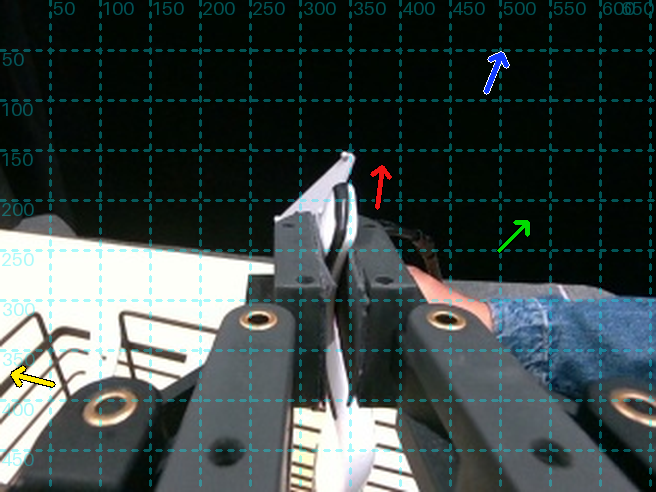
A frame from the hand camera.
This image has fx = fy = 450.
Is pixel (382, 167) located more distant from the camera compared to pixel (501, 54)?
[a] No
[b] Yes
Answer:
b
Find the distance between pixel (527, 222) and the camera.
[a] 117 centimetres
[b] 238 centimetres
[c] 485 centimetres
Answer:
a
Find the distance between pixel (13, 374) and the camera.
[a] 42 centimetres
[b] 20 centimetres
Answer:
b
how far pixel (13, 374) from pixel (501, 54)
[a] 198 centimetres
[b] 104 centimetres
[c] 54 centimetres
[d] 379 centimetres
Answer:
b
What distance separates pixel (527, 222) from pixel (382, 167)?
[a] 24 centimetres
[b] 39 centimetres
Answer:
b
